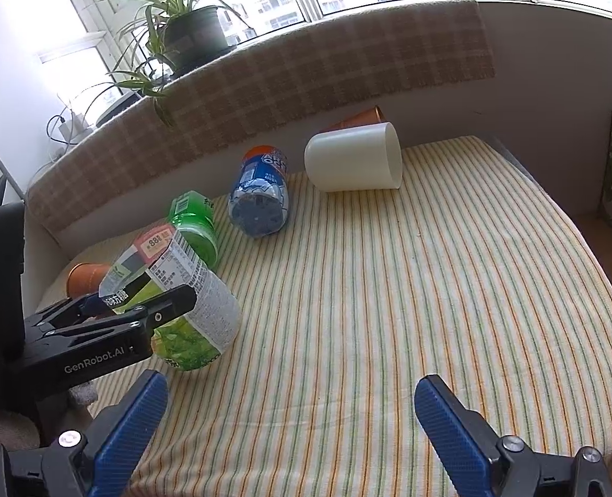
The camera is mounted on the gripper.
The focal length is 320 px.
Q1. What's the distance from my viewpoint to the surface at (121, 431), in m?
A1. Approximately 0.068 meters.

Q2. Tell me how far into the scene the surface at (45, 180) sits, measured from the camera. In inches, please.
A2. That's 19.5 inches.

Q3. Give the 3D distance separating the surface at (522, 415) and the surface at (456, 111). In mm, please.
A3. About 433 millimeters.

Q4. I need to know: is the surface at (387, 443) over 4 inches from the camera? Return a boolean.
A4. True

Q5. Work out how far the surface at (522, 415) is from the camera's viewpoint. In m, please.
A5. Roughly 0.141 meters.

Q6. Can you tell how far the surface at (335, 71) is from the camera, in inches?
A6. 15.8 inches from the camera.

